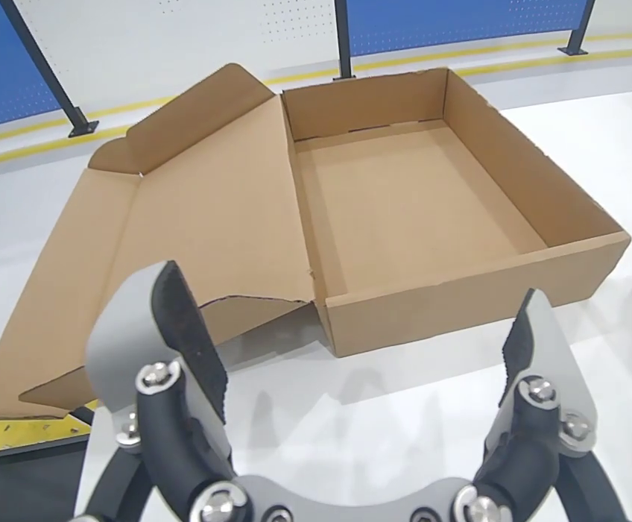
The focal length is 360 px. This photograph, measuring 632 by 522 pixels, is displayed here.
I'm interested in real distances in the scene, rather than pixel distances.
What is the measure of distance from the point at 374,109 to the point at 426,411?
37.3 centimetres

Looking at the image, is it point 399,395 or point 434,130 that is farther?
point 434,130

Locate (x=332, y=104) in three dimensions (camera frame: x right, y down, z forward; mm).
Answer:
(21, -197, 455)

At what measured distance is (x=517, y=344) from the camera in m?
0.100

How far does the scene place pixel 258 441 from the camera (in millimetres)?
235

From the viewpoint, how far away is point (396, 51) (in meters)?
1.850

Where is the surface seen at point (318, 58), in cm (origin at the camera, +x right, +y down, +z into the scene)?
(1.3, -101.1, 180.0)

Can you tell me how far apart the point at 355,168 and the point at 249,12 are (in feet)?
5.165

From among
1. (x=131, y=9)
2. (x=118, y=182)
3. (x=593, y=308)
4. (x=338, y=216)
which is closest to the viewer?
(x=593, y=308)

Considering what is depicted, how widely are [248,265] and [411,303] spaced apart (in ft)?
0.389

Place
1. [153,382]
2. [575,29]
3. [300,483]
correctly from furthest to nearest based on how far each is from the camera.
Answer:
[575,29], [300,483], [153,382]

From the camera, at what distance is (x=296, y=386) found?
258 mm

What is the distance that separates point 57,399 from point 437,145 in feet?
1.475

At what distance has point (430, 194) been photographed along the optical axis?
0.382m

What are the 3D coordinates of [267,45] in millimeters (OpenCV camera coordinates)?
(-228, -1020, 1712)

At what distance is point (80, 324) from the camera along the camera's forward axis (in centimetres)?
30.9

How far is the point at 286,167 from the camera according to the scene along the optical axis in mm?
326

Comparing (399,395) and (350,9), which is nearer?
(399,395)

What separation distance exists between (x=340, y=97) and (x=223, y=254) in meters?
0.277

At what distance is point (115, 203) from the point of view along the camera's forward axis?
0.424 meters

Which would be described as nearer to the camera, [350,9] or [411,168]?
[411,168]

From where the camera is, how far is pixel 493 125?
1.149 feet

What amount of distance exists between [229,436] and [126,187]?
34.1 centimetres
